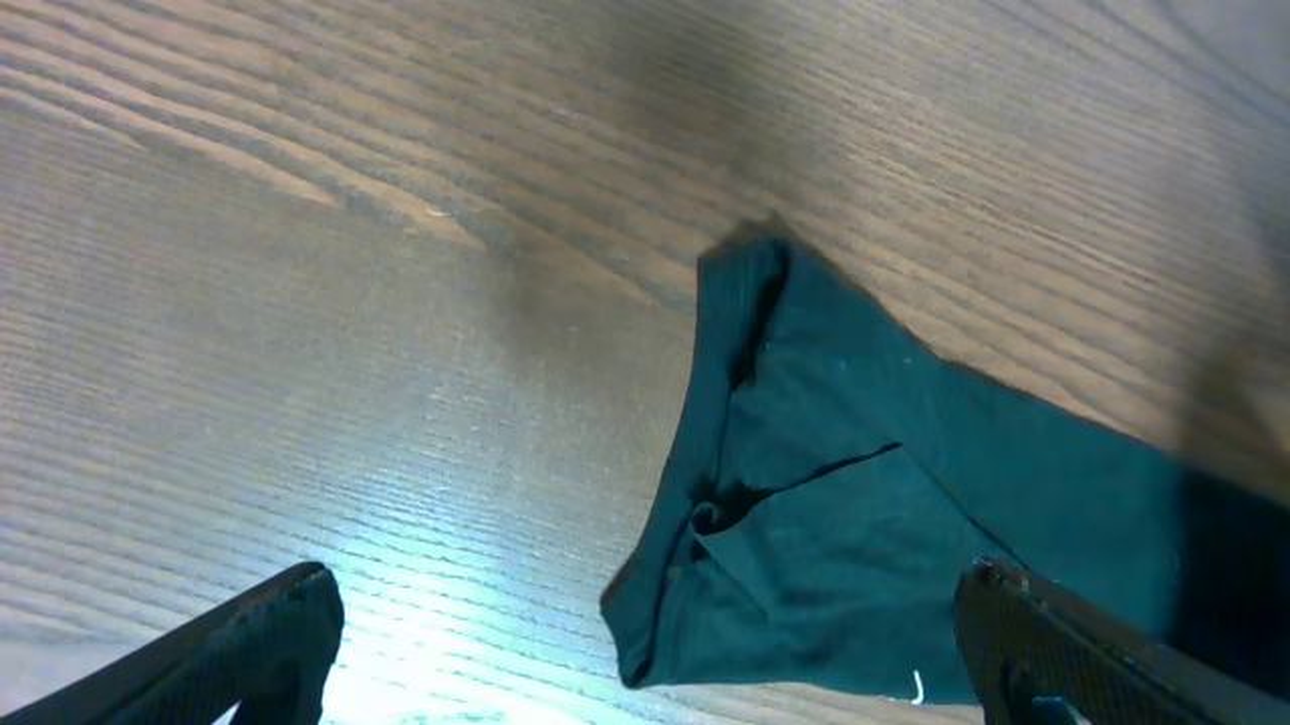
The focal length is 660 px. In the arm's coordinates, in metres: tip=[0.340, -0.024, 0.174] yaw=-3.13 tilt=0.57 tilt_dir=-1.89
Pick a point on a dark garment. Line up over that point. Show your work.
Dark garment: pixel (867, 470)
Where the gripper would land: (557, 477)
Gap right in the image: about 0.141 m
Gap up in the image: about 0.002 m
Image right, in the arm's axes = (cos(yaw), sin(yaw)) = (cos(-3.13), sin(-3.13)) = (-1.000, -0.012)
Image up, in the arm's axes = (-sin(yaw), cos(yaw)) = (0.012, -1.000)
Move = gap right * image right + gap up * image up = 0.141 * (-1.000, -0.012) + 0.002 * (0.012, -1.000) = (-0.141, -0.004) m
Goal = tip + move = (0.340, -0.024) + (-0.141, -0.004) = (0.199, -0.028) m
Distance to move = sqrt((-0.141)^2 + (-0.004)^2) = 0.141 m
Already lined up (within 0.02 m)? 0.141 >= 0.02, so no
